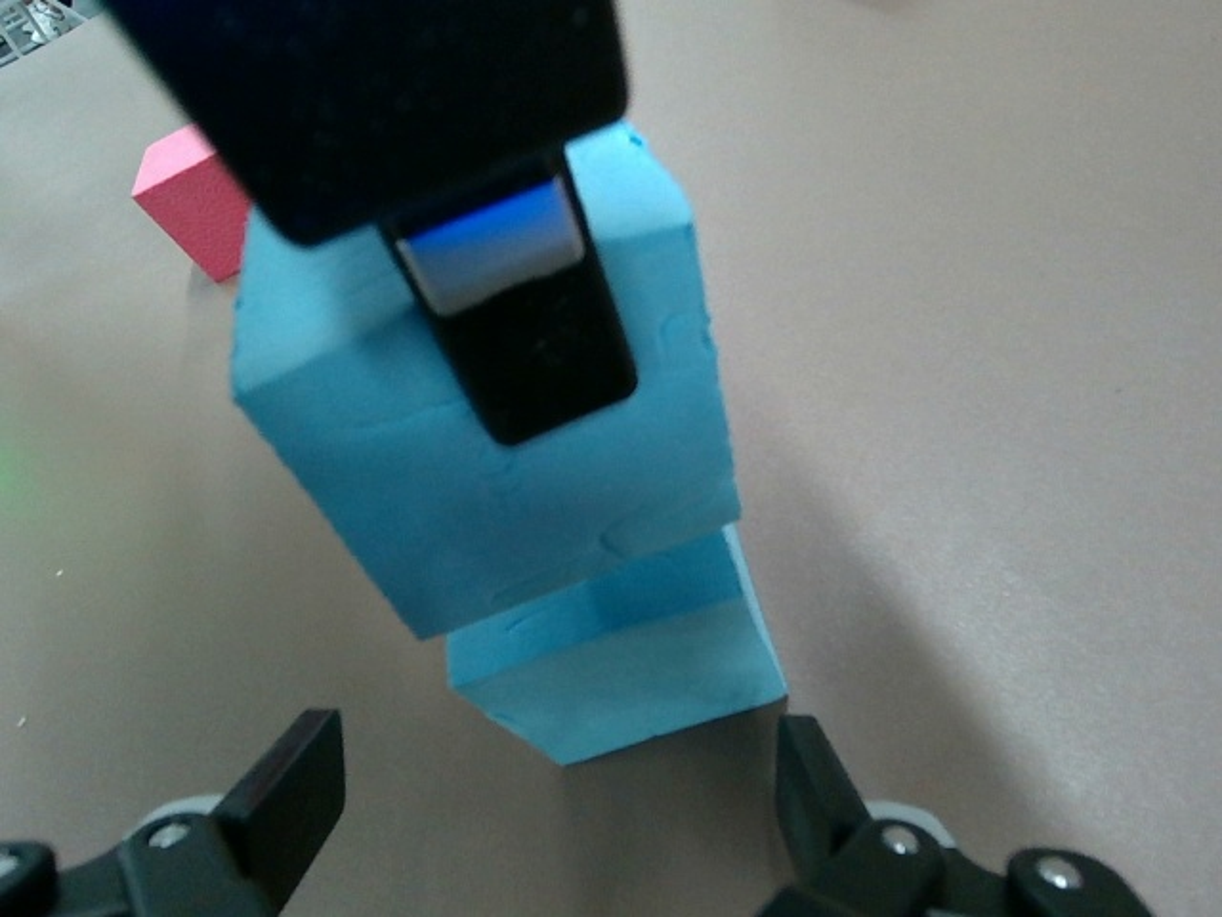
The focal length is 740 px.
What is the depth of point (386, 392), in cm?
9.5
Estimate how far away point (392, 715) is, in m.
0.222
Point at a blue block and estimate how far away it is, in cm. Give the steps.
Position in the image: (646, 650)
Edge pixels: (478, 705), (759, 611)
Size in the image = √((759 − 478)² + (705 − 611)²) = 296 px
Actual size ≈ 6.4 cm
Depth = focal length × actual size ÷ size in the image = 740 × 6.4 ÷ 296 = 16.0 cm
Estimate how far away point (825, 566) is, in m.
0.204
